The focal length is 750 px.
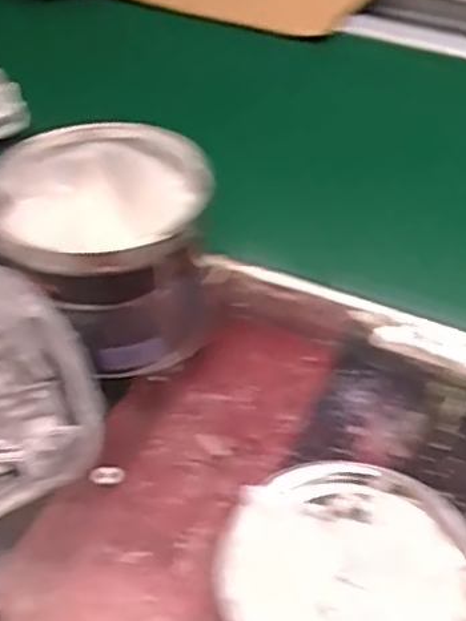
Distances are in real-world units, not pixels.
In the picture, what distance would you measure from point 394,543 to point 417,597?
0.032 metres

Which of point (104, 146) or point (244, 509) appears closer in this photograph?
point (244, 509)

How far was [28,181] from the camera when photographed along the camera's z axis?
1.579 feet

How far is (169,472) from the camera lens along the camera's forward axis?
0.416 meters

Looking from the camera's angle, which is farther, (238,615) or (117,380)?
(117,380)

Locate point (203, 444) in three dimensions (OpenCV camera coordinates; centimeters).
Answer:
(-1.7, 7.9, 43.0)

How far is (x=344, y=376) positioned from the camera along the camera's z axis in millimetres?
469

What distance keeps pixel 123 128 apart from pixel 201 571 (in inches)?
11.02

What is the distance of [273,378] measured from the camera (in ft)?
1.534

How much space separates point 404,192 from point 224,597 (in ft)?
2.328

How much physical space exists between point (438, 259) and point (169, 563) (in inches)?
28.70

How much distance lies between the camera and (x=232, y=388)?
0.460m

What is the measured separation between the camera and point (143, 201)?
48.7cm

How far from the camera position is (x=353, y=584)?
35.7cm

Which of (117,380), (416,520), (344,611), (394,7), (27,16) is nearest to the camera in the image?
(344,611)

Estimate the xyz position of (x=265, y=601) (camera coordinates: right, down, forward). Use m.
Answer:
(0.016, 0.141, 0.349)

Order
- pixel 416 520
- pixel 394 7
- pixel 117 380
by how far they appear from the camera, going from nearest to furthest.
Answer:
pixel 416 520
pixel 117 380
pixel 394 7

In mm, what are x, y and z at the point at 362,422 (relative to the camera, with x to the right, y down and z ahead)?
(78, 68, 442)

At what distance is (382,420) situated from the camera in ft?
1.452

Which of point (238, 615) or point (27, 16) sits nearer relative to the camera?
point (238, 615)

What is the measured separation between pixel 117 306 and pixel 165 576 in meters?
0.155

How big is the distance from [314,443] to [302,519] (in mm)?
66

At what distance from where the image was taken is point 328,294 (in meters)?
0.523
